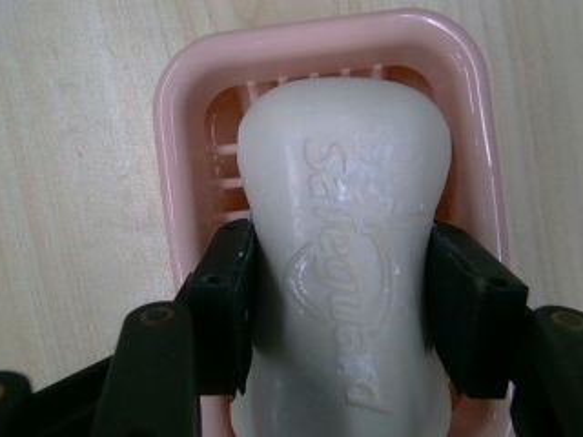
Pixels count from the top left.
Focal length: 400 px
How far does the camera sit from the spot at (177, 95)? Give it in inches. ~3.9 inches
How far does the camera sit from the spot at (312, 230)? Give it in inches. ~2.7 inches
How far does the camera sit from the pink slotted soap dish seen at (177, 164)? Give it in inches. ~3.9 inches
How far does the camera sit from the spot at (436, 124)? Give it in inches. ~2.9 inches
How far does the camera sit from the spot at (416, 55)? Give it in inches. ~3.9 inches
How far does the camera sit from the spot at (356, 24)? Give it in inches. ~3.8 inches
